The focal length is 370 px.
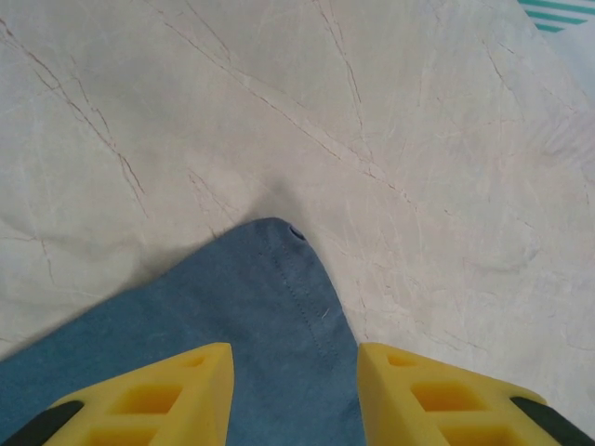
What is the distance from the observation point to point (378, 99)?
0.603 feet

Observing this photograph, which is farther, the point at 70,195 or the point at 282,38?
the point at 282,38

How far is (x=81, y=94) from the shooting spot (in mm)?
130

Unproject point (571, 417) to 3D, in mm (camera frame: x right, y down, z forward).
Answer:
(235, 163, 304)

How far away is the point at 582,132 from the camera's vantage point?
0.856 ft

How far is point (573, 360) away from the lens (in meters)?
0.29

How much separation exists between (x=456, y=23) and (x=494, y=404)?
0.673 feet

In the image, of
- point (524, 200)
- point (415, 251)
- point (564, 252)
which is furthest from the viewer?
point (564, 252)

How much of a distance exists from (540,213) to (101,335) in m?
0.28

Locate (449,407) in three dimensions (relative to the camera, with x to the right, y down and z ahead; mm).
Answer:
(31, 36, 71)

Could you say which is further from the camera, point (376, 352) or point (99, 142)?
point (99, 142)

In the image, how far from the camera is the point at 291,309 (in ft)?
0.57

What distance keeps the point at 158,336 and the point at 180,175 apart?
0.07 m

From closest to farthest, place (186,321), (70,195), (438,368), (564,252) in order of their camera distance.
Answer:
(438,368) < (70,195) < (186,321) < (564,252)

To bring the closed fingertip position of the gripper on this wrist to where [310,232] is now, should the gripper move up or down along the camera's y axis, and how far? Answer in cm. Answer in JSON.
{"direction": "up", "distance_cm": 3.1}

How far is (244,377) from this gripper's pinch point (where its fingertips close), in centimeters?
8.9

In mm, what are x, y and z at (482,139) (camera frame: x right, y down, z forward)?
(115, -51, 219)

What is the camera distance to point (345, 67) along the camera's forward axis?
0.17 meters

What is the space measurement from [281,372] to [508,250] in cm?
17.2

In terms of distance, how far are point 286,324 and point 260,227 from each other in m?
0.05

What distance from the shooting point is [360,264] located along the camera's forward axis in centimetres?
19.2

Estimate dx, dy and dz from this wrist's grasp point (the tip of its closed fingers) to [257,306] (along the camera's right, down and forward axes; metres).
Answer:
(-0.017, 0.002, 0.075)

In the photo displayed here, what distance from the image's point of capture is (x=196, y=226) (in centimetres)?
15.4

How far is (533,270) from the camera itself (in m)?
0.26

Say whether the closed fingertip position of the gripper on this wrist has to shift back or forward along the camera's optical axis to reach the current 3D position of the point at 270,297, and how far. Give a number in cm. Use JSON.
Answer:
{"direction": "forward", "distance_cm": 7.7}

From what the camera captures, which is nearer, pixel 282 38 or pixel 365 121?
pixel 282 38

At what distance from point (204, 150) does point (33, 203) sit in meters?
0.06
